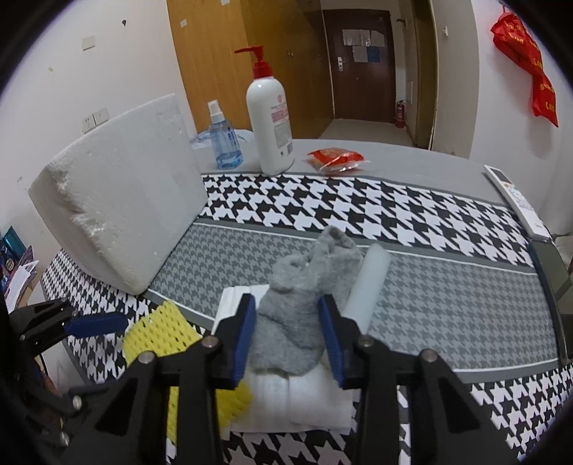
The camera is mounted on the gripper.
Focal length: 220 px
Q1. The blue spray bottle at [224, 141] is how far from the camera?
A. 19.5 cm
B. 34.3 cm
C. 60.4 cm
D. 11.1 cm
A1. B

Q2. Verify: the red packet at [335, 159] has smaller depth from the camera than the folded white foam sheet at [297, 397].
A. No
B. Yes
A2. A

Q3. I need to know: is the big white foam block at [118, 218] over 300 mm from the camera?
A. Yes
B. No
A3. B

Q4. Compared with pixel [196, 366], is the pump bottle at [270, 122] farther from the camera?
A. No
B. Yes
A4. B

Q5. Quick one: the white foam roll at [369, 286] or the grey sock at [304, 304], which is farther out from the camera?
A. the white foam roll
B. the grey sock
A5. A

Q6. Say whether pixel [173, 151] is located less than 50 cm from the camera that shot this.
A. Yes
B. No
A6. A

